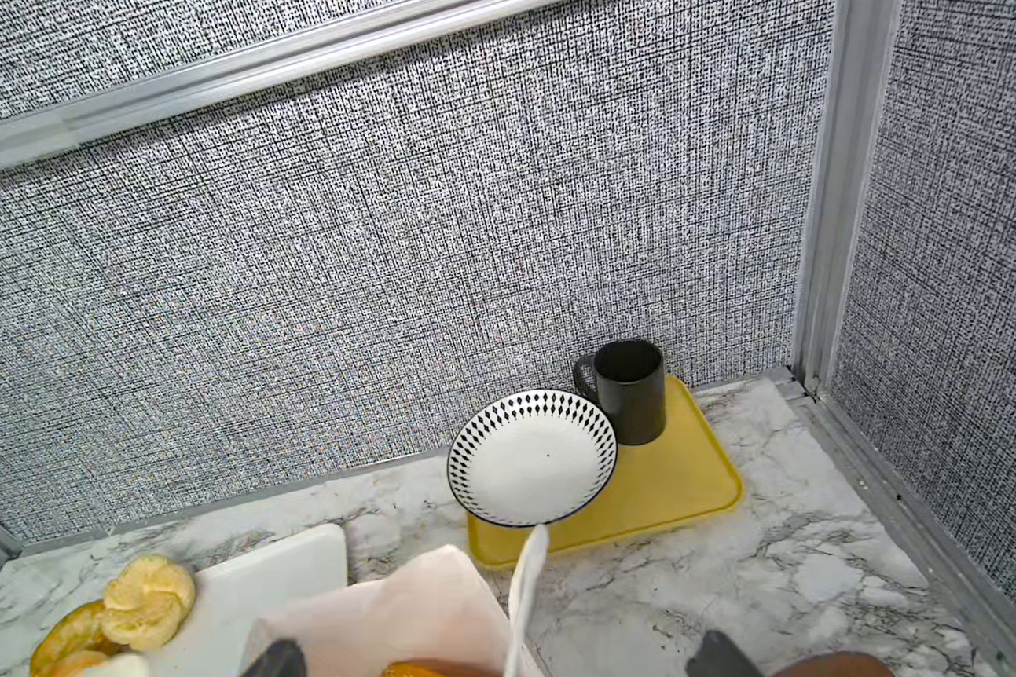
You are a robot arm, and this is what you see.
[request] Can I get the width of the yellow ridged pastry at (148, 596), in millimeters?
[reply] 97 millimeters.
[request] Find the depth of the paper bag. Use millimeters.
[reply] 320 millimeters.
